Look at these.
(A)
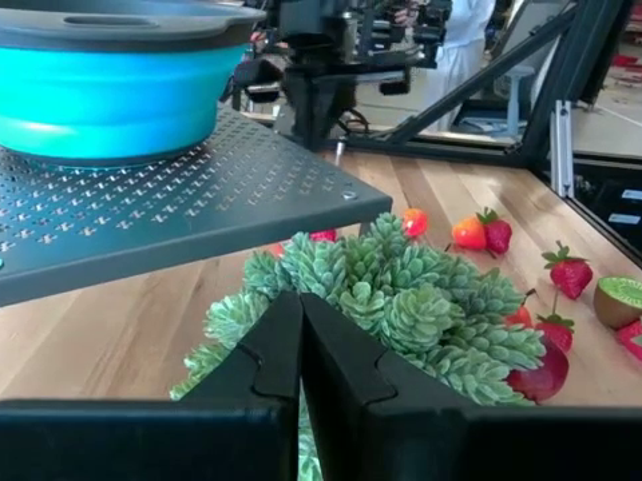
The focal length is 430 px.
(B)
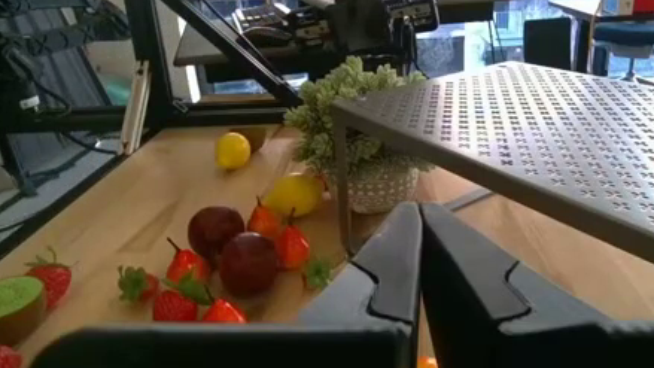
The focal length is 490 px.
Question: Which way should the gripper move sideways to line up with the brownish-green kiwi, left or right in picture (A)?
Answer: right

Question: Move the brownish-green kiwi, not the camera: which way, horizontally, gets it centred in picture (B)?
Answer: right

